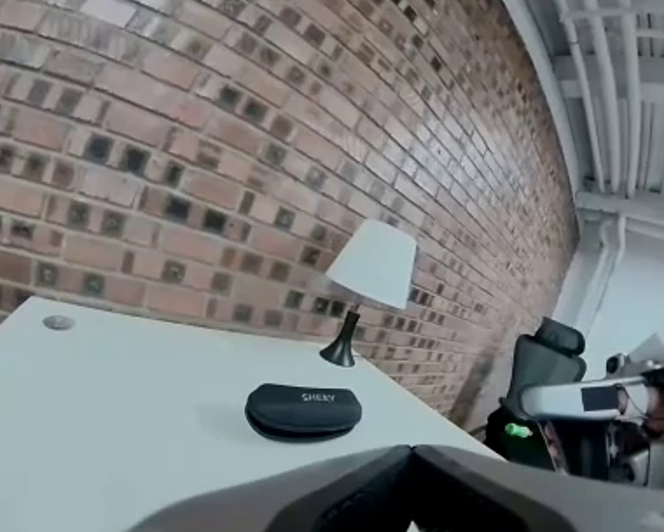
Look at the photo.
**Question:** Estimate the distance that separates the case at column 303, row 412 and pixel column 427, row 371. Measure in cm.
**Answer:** 95.6 centimetres

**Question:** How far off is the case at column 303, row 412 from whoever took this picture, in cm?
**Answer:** 30.2 centimetres

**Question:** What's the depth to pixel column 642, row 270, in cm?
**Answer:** 140.0 centimetres

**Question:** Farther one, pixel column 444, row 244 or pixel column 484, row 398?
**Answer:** Pixel column 484, row 398

